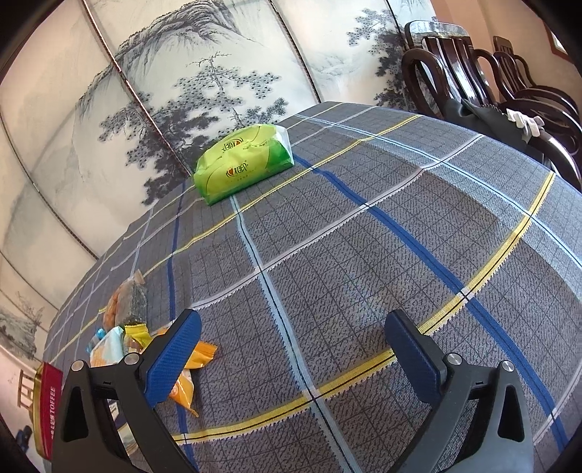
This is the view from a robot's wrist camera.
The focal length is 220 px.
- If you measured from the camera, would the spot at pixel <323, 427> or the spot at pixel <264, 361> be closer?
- The spot at pixel <323, 427> is nearer the lens.
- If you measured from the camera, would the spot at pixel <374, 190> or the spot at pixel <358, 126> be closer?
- The spot at pixel <374, 190> is nearer the lens.
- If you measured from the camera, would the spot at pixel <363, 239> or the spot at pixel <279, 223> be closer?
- The spot at pixel <363, 239> is nearer the lens.
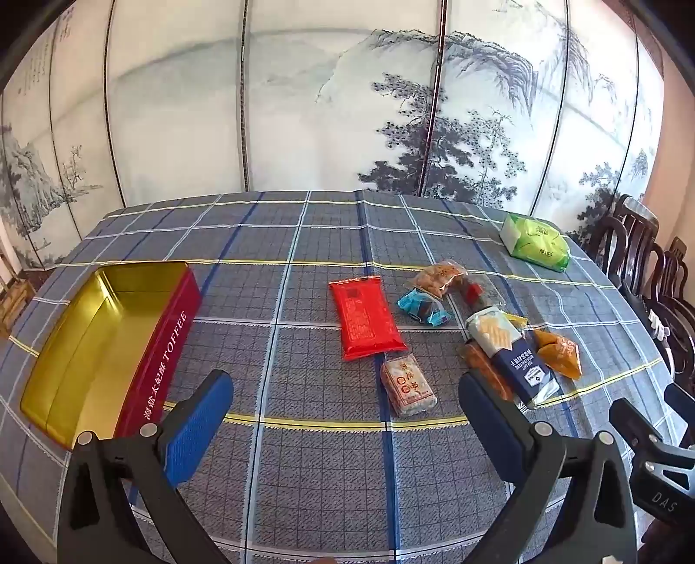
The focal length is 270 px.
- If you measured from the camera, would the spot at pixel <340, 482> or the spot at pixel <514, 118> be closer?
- The spot at pixel <340, 482> is nearer the lens.
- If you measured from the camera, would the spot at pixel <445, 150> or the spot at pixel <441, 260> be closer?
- The spot at pixel <441, 260> is nearer the lens.
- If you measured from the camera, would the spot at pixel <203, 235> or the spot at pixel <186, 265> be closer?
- The spot at pixel <186, 265> is nearer the lens.
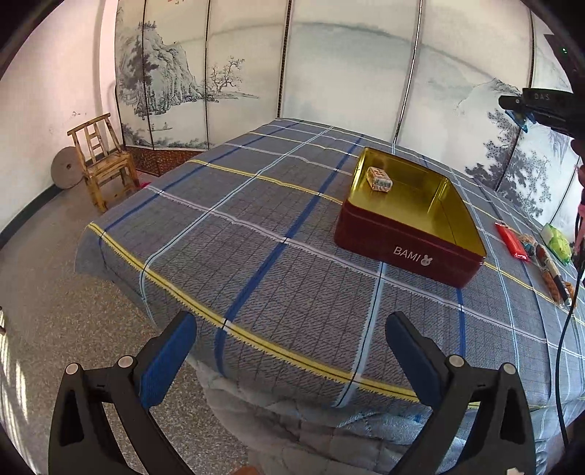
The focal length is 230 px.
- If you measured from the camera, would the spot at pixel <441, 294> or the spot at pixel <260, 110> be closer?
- The spot at pixel <441, 294> is nearer the lens.
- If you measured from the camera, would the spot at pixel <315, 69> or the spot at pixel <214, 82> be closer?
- The spot at pixel <315, 69> is nearer the lens.
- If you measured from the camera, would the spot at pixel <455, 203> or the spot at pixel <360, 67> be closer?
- The spot at pixel <455, 203> is nearer the lens.
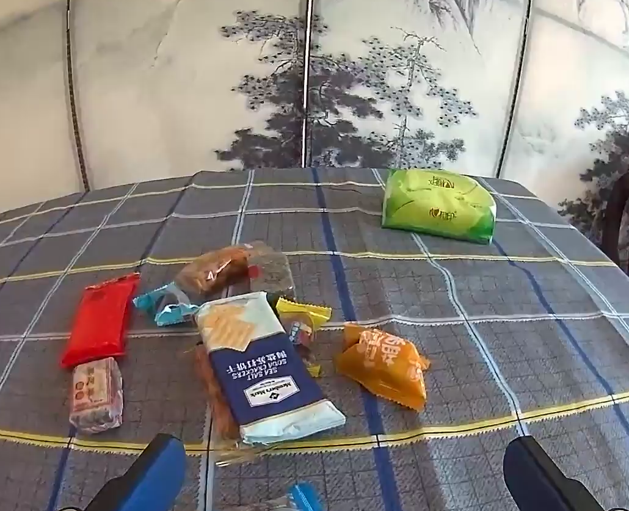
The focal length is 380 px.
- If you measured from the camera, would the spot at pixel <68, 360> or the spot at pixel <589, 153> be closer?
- The spot at pixel <68, 360> is nearer the lens.
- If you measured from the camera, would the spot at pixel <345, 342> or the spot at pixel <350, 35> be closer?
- The spot at pixel <345, 342> is nearer the lens.
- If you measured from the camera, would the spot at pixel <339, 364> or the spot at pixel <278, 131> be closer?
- The spot at pixel <339, 364> is nearer the lens.
